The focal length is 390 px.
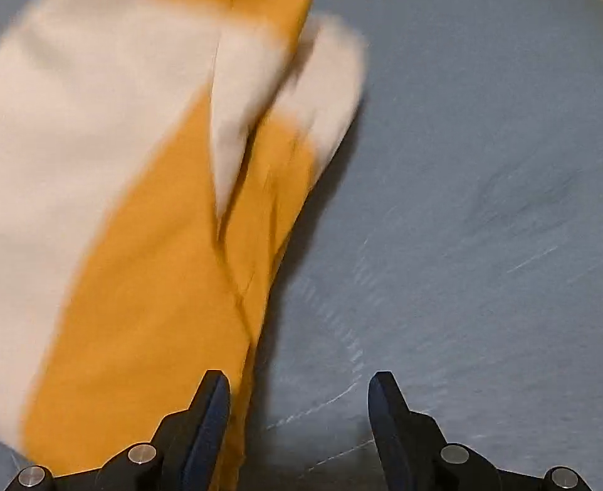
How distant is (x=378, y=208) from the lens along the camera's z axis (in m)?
0.252

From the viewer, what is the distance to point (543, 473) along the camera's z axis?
181 mm

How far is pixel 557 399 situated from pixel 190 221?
0.253 metres

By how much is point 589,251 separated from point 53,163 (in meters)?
0.394

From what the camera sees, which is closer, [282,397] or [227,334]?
[227,334]

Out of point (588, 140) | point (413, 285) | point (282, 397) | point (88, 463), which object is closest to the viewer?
point (88, 463)

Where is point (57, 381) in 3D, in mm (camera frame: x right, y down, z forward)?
(-97, 52, 124)

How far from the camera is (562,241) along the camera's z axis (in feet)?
0.879

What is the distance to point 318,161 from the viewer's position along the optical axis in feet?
0.672

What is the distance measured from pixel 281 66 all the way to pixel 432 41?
0.881ft

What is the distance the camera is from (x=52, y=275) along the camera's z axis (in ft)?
0.470

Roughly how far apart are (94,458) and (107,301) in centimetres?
6.3

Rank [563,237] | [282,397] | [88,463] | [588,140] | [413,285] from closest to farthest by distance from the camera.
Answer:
1. [88,463]
2. [282,397]
3. [413,285]
4. [563,237]
5. [588,140]

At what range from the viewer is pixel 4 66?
0.209 metres

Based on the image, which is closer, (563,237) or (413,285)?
(413,285)

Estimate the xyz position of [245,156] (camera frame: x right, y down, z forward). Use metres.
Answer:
(-0.028, -0.045, 0.191)

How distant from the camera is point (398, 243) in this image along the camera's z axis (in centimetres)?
24.1

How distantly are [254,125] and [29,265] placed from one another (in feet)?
0.439

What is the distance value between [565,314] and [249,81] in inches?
10.57

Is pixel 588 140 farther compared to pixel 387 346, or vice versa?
pixel 588 140

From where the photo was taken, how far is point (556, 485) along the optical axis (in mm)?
57

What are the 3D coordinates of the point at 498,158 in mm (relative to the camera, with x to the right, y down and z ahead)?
(170, -78, 300)

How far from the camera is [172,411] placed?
0.125m
